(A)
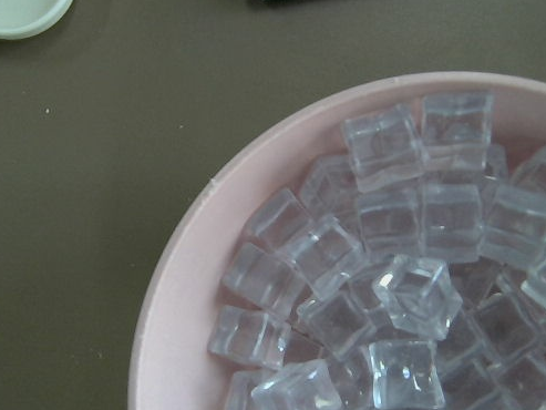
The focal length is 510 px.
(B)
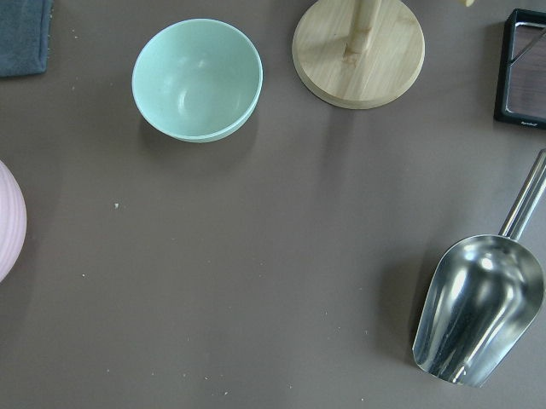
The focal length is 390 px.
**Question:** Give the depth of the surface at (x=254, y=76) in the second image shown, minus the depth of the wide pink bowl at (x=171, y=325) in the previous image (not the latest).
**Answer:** 23.7 centimetres

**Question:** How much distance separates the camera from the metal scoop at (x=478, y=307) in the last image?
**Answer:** 37.5 centimetres

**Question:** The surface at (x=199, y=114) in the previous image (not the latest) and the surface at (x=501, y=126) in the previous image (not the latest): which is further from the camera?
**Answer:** the surface at (x=199, y=114) in the previous image (not the latest)

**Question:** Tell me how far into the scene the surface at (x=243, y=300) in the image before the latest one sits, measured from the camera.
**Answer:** 20.7 centimetres

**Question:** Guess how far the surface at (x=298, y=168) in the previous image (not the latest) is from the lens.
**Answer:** 19.4 centimetres

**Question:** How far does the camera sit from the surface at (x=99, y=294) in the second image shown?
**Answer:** 41.8 centimetres

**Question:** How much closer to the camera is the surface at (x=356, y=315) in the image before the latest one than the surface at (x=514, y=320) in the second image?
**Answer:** 16.8 centimetres

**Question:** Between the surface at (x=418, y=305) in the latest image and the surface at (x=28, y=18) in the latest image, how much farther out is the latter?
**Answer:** 7.9 centimetres

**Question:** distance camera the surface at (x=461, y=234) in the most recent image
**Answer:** 41.1 centimetres

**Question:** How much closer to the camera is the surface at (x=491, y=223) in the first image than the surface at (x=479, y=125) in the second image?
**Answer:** 25.2 centimetres

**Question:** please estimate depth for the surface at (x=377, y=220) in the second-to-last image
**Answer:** 19.1 centimetres

